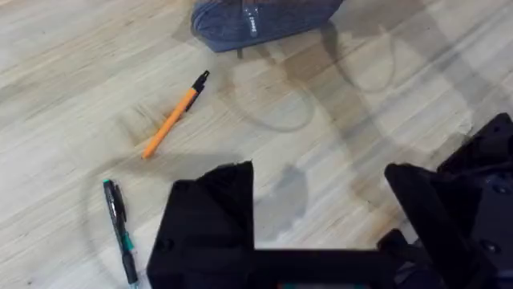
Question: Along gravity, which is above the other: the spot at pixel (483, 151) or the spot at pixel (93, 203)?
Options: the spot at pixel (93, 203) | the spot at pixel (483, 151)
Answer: the spot at pixel (483, 151)

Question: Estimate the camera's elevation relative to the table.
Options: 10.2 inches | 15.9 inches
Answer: 15.9 inches

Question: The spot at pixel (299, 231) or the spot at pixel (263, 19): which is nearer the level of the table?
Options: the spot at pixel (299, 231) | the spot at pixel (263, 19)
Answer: the spot at pixel (299, 231)

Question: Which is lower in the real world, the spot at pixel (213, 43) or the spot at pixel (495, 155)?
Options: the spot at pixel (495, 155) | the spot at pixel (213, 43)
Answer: the spot at pixel (213, 43)

